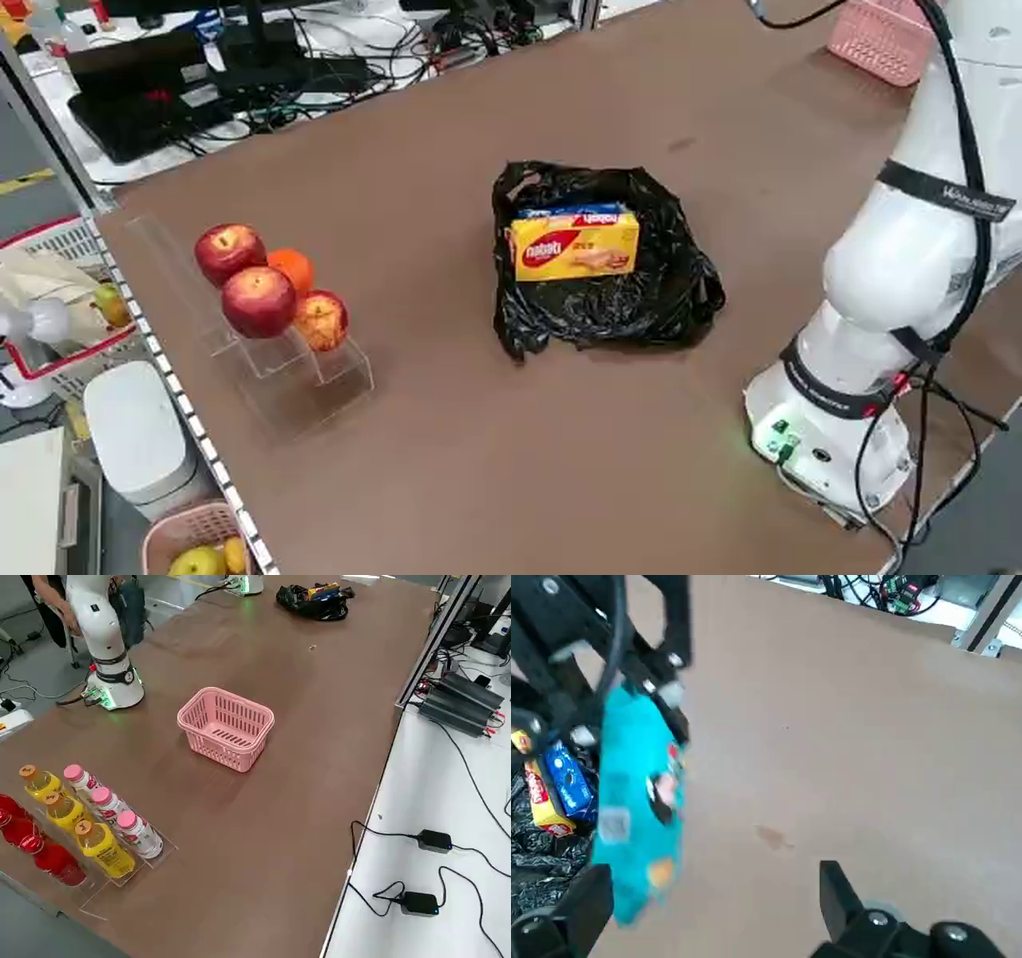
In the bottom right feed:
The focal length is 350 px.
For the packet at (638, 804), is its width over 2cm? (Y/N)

Y

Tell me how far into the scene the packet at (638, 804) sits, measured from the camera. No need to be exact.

17cm

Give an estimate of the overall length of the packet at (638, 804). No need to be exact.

11cm

